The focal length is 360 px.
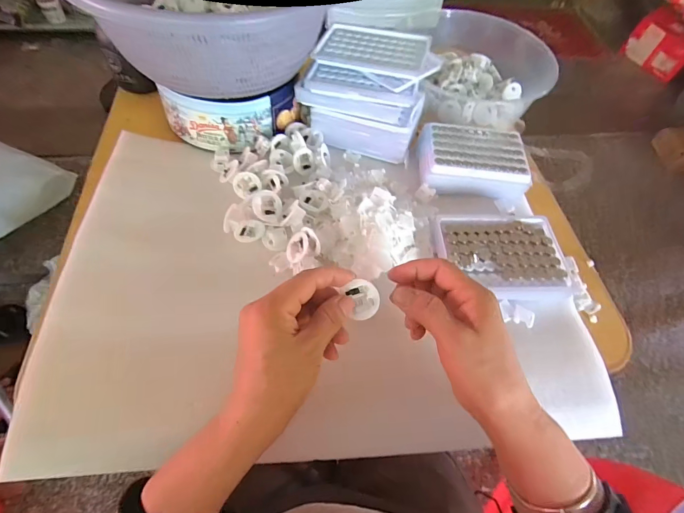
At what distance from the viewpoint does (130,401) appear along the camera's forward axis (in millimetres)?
337

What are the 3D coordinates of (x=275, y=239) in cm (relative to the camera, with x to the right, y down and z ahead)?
(-7.3, -1.9, 39.6)

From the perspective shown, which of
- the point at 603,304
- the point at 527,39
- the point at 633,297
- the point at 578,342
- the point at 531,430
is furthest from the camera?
the point at 633,297

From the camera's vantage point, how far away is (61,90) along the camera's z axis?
1847 mm

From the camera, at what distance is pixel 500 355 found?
0.246 m

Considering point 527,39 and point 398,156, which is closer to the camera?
point 398,156

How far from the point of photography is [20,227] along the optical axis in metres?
1.195

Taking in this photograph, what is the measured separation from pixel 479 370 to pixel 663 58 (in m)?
2.740

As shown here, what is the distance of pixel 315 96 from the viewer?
17.21 inches

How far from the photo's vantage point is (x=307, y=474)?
470mm

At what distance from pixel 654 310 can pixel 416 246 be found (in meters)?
1.318

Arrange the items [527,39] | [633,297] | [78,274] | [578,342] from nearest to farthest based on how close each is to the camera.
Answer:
[78,274], [578,342], [527,39], [633,297]

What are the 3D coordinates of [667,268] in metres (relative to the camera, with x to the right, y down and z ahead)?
(1.223, 0.046, 1.353)

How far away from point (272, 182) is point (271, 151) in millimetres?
50

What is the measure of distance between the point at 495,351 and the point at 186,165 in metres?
0.395

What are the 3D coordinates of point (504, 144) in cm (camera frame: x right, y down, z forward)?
(20.9, -14.4, 46.4)

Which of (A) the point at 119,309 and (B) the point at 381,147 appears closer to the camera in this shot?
(A) the point at 119,309

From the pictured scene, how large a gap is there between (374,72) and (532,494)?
432mm

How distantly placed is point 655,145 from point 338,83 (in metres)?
1.872

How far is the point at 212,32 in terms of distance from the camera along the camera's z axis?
35.6 cm

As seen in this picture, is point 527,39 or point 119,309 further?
point 527,39

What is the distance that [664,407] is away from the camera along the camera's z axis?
1.074m

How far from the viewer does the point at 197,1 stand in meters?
0.461
